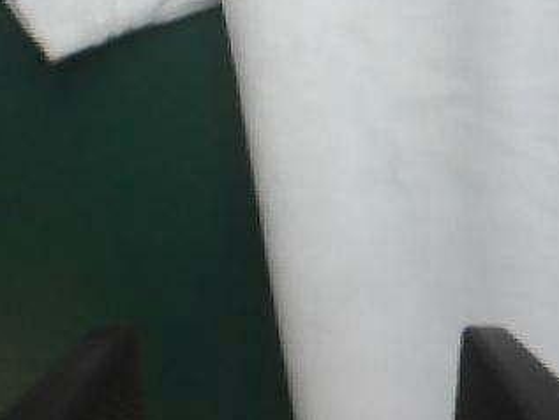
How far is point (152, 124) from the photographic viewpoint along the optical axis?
0.709 ft

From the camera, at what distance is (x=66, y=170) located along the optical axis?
0.218m

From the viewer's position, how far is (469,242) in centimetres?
21.0

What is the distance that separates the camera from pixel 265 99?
210 mm

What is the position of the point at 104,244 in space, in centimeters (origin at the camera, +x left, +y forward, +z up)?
(4.3, 21.8, -0.8)

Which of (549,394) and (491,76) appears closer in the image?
(549,394)

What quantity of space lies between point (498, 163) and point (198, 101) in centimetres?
7.5

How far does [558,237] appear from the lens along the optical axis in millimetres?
208

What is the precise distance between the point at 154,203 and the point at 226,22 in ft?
0.159

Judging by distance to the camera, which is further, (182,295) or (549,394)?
(182,295)

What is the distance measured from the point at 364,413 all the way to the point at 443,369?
22mm

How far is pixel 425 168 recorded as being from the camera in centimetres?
21.1

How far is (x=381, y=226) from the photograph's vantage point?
0.212 metres

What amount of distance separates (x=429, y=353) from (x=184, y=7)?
0.340ft

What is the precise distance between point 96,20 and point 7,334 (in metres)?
0.081

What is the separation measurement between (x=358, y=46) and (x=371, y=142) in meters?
0.024

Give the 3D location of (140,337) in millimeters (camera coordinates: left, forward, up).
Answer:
(34, 217, -31)

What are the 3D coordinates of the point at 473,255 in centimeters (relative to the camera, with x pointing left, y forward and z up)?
(-4.7, 21.0, -1.1)

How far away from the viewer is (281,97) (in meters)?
0.210

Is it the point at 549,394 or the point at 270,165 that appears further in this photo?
the point at 270,165

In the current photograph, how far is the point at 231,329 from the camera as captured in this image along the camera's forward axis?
0.706 ft
